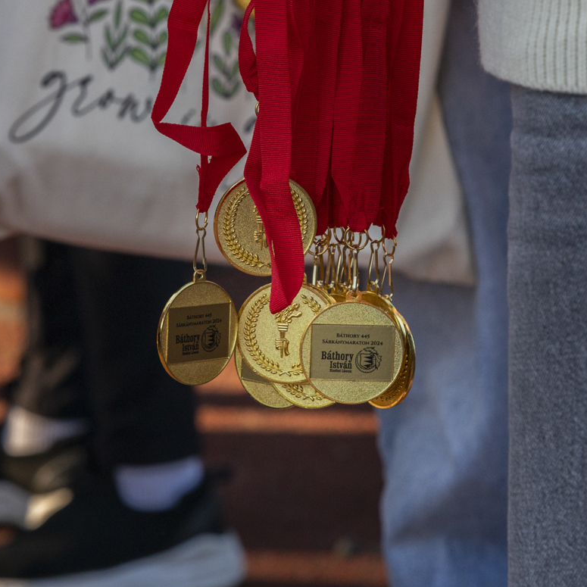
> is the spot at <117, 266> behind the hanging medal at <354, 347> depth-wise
Yep.
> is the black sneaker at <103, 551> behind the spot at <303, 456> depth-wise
Nope.
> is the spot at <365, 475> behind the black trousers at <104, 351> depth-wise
Yep.
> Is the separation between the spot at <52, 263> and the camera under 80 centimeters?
Nope.
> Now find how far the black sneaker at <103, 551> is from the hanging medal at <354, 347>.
It comes to 25.9 inches.
